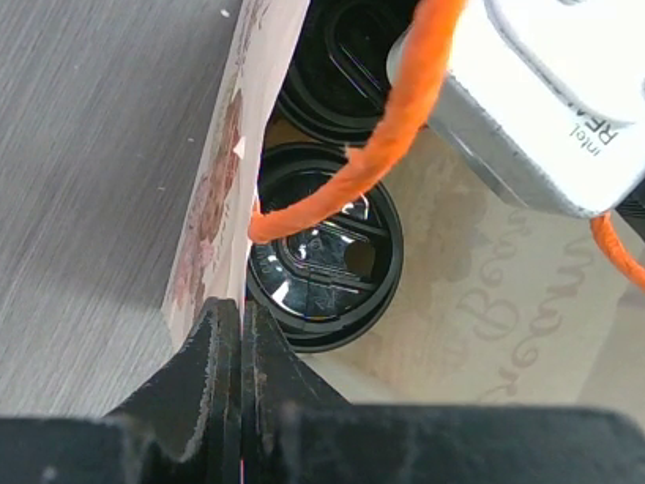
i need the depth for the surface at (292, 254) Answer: about 24 cm
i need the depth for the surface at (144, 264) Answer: about 37 cm
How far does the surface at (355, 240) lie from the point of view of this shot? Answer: about 26 cm
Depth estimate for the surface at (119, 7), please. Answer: about 35 cm
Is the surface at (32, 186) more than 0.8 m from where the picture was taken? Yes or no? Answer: no
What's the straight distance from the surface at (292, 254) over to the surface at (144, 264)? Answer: about 16 cm
